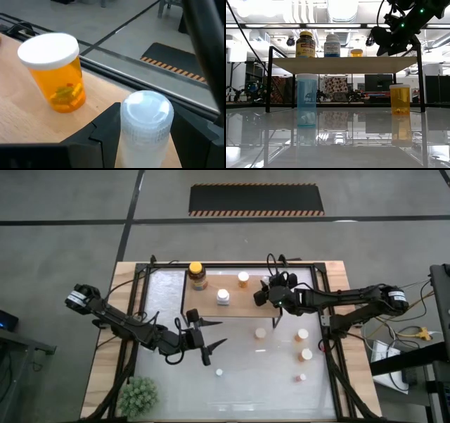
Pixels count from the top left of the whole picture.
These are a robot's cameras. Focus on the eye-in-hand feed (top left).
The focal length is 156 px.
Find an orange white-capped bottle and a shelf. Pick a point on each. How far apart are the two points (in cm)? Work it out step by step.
Orange white-capped bottle: pixel (55, 71), depth ~ 12.1 cm
Shelf: pixel (10, 107), depth ~ 16.3 cm
Offset in the image plane ~ 7.8 cm
Depth offset = 16.3 - 12.1 = 4.2 cm
Total distance = sqrt(offset in the image plane**2 + depth offset**2) = sqrt(7.8**2 + 4.2**2) = 8.9 cm
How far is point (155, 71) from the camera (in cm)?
201.4
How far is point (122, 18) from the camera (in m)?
3.13
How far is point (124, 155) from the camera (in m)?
0.11
